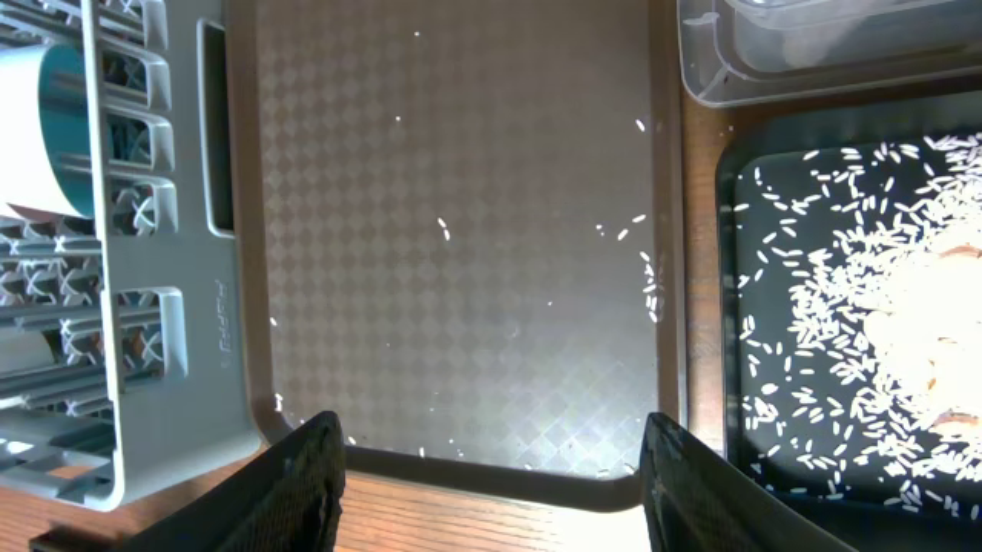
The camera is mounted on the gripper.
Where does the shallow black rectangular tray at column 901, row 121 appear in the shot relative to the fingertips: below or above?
Above
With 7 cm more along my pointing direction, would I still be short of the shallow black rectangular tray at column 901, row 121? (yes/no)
Yes
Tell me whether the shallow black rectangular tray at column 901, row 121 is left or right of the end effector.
Right
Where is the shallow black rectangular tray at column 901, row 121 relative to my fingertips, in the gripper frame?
Right 18.0 cm, up 4.2 cm and forward 15.3 cm
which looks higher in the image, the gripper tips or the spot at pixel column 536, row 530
The gripper tips
